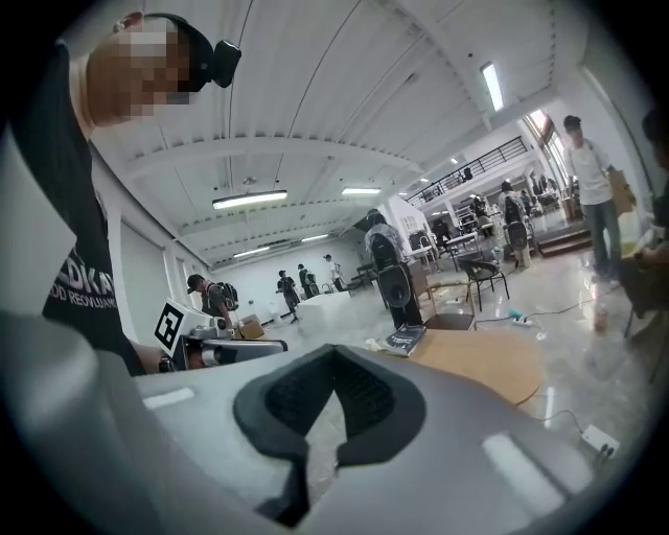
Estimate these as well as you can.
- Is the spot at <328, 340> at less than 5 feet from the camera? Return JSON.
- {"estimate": false}
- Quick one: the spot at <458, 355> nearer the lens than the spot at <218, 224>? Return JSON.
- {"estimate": true}
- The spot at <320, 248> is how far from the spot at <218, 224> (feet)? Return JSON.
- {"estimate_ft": 10.1}
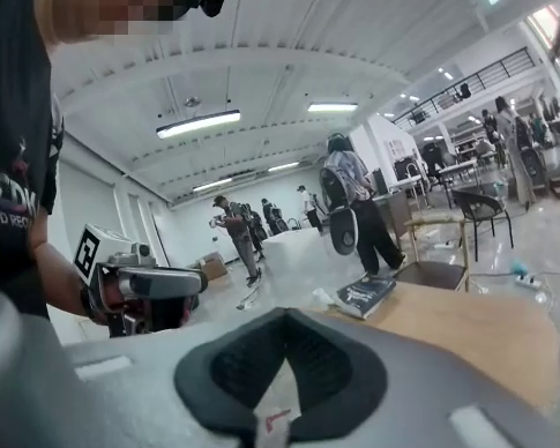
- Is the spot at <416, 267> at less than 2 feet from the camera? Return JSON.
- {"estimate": false}
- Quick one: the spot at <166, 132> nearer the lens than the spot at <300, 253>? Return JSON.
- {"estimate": true}
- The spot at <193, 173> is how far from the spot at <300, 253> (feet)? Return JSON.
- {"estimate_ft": 12.0}
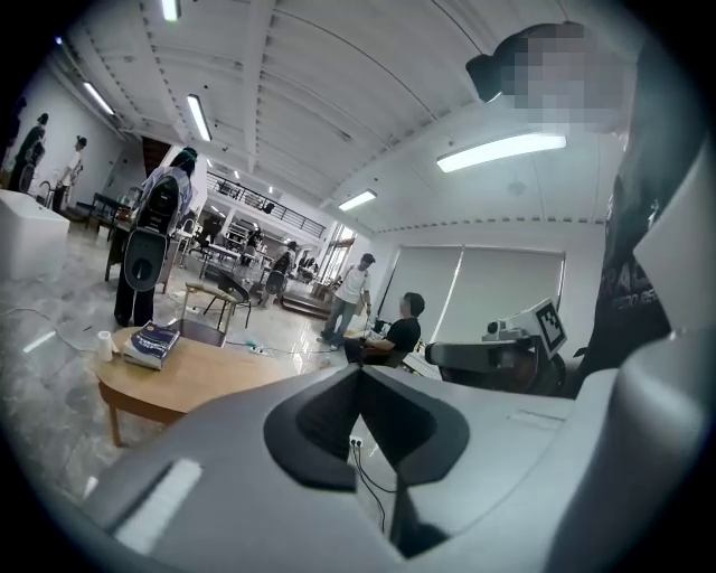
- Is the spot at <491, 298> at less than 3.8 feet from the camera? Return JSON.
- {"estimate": false}
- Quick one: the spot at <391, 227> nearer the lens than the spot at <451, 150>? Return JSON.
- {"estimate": false}
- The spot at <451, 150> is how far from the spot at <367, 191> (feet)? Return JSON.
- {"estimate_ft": 4.6}
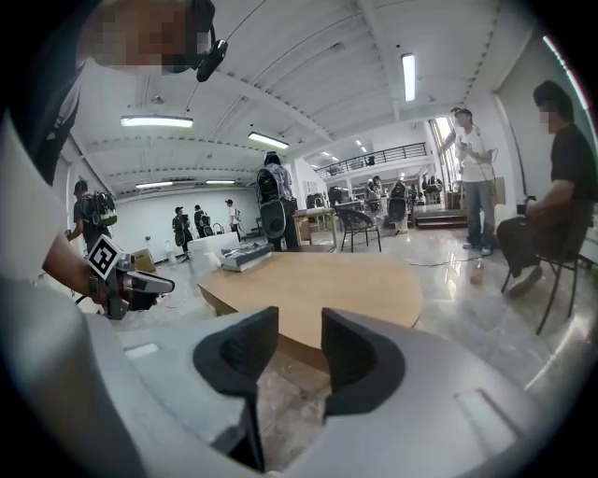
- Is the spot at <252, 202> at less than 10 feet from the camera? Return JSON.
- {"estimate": false}
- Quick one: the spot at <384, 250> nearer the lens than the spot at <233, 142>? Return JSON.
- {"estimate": true}
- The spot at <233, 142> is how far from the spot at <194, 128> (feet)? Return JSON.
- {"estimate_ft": 3.8}
